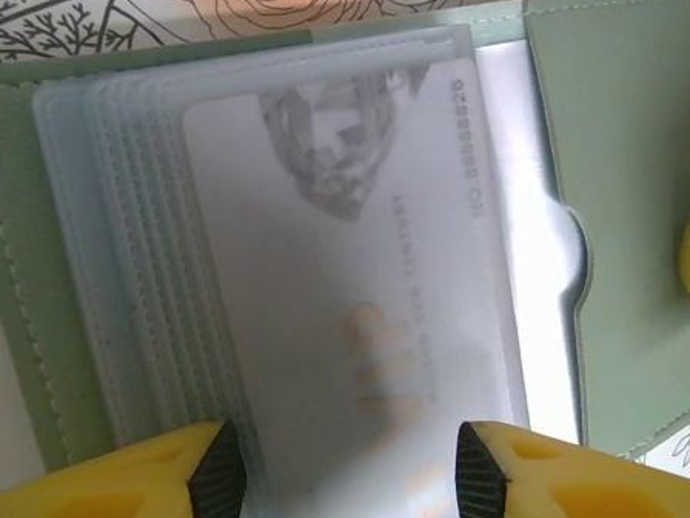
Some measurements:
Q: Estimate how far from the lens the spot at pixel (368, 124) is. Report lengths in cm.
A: The distance between the camera and the spot at pixel (368, 124) comes out to 10.0 cm.
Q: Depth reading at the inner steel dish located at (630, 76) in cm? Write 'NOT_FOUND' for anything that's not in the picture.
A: NOT_FOUND
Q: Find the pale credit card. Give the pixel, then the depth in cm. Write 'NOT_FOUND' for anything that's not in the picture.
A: (348, 244), 10.0 cm
